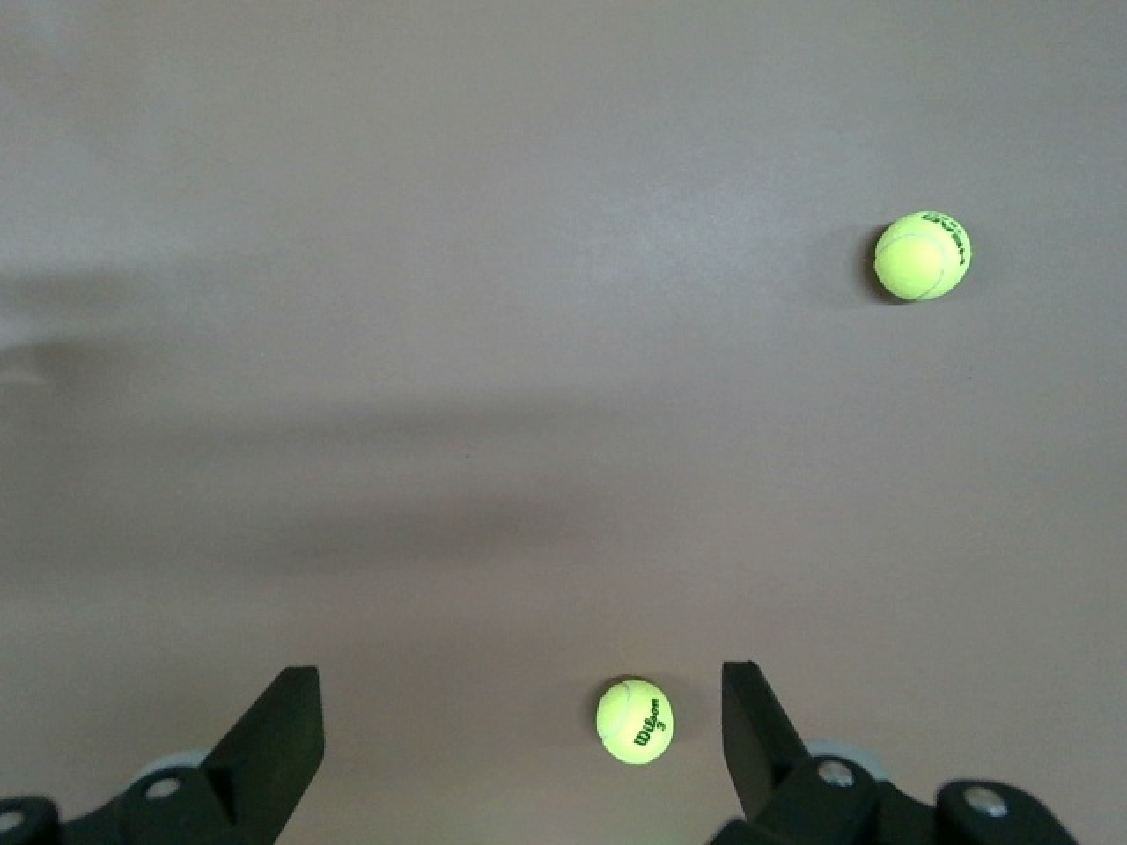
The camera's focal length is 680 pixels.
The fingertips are 0.42 metres off the table.
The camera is 0.57 metres above the table.
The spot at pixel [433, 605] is 0.00 metres above the table.
